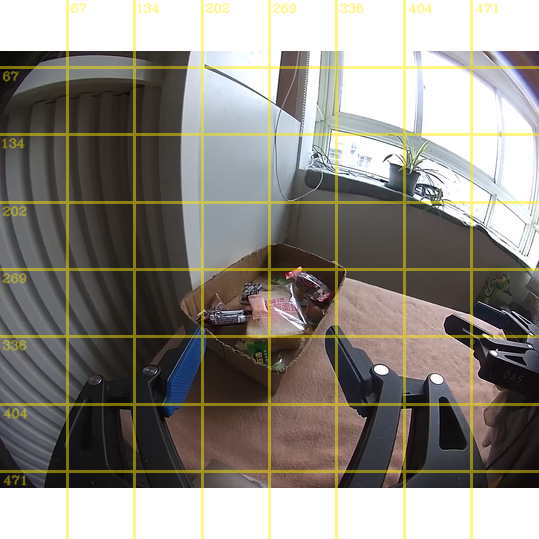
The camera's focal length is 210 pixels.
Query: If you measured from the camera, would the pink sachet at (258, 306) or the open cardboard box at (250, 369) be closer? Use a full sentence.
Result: Of the pink sachet at (258, 306) and the open cardboard box at (250, 369), nearest the camera position is the open cardboard box.
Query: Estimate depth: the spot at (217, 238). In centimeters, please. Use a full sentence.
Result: The spot at (217, 238) appears at a camera distance of 36.3 cm.
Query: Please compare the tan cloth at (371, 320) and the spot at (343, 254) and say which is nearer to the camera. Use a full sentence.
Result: Of the two, the tan cloth at (371, 320) and the spot at (343, 254), the one nearest the camera is the tan cloth at (371, 320).
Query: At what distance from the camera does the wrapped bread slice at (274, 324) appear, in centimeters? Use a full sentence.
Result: The estimated depth of the wrapped bread slice at (274, 324) from the camera is 28.0 cm.
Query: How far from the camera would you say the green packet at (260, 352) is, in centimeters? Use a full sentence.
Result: From the viewpoint of this photo, the green packet at (260, 352) is 24.8 cm away.
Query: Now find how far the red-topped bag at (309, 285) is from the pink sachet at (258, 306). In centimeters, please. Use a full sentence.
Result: The actual distance between the pink sachet at (258, 306) and the red-topped bag at (309, 285) is close to 9.7 cm.
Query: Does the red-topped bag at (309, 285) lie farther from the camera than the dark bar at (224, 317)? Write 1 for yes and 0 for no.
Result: 1
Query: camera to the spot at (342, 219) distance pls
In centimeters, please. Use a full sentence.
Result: The camera is separated from the spot at (342, 219) by 78.8 cm.
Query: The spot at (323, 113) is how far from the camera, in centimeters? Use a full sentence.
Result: The camera sees the spot at (323, 113) at a depth of 109.7 cm.
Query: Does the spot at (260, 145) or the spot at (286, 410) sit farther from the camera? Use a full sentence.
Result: Between the spot at (260, 145) and the spot at (286, 410), the greater distance from the camera belongs to the spot at (260, 145).
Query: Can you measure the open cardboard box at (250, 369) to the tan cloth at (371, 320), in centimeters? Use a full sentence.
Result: The segment joining the open cardboard box at (250, 369) and the tan cloth at (371, 320) has a length of 25.2 cm.
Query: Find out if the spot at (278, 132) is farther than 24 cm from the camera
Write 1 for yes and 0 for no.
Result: 1
